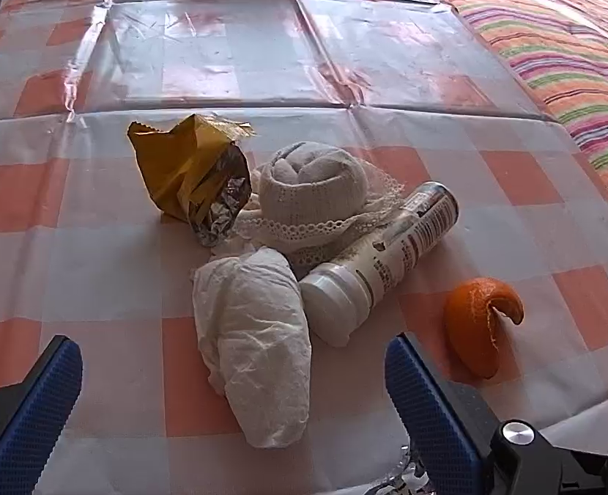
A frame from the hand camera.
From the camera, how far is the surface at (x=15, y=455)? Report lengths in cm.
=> 6.9 centimeters
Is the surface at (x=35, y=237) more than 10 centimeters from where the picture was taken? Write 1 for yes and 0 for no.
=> 1
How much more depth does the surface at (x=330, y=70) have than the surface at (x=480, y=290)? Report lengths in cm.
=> 15.9 centimeters
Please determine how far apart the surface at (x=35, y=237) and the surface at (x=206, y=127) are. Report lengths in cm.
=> 10.8 centimeters
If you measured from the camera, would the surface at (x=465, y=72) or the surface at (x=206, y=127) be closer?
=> the surface at (x=206, y=127)
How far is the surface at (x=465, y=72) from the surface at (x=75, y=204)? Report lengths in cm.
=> 36.5 centimeters
